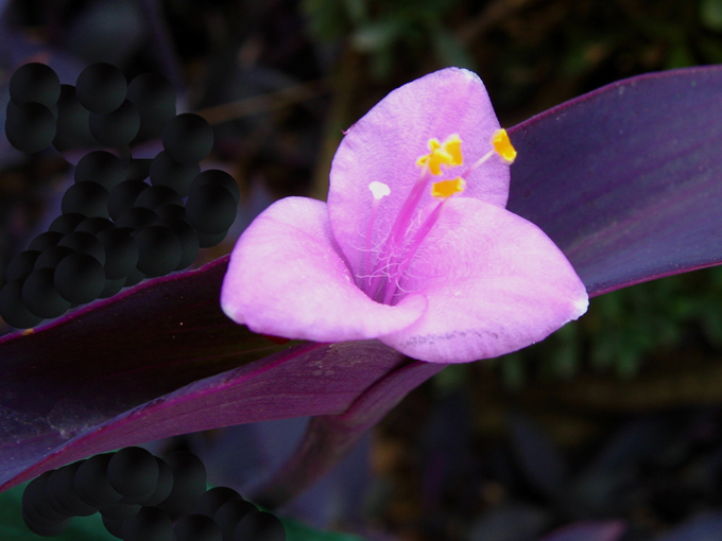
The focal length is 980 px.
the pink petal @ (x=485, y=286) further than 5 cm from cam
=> yes
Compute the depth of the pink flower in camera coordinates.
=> 8.2 cm
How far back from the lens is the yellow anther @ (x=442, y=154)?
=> 7.6 cm
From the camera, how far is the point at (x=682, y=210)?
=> 8.3 cm
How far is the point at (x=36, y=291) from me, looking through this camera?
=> 7.0 cm
